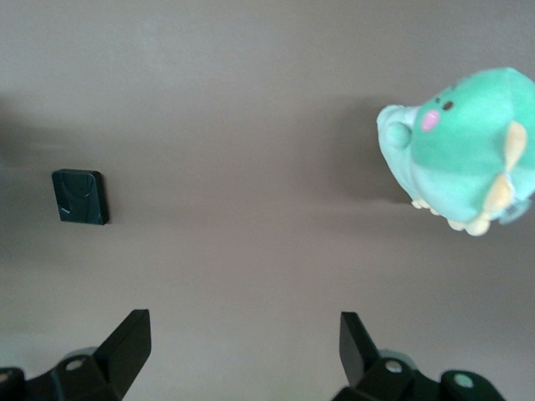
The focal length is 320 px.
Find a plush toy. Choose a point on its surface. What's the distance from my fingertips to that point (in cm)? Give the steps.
Where the fingertips would meet: at (248, 319), depth: about 16.4 cm
Plush toy: at (457, 150), depth: about 24.7 cm
Forward = object depth - fingertip depth = 24.7 - 16.4 = 8.3 cm
Right of the fingertips: about 15.5 cm
Down from the fingertips: about -9.9 cm
Distance = sqrt(forward^2 + right^2 + down^2) = sqrt(8.3^2 + 15.5^2 + (-9.9)^2) = 20.2 cm
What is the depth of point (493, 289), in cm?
46.0
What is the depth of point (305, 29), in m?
0.385
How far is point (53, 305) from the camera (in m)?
0.587
